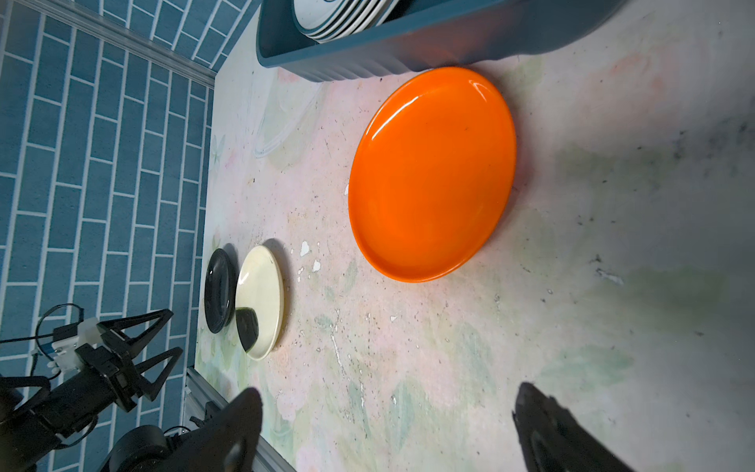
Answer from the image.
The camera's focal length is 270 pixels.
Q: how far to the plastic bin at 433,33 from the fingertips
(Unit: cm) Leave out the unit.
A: 17.2
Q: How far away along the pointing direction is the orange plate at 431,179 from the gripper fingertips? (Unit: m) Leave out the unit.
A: 0.148
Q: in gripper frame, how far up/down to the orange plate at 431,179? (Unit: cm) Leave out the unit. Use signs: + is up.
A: 3.7
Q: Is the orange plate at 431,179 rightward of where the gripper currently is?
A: Yes.
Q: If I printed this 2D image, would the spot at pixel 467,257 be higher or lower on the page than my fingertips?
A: Higher.
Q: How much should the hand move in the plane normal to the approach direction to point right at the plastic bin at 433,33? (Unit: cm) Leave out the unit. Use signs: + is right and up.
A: 3.0, 12.0
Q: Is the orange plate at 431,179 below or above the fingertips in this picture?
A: Above.
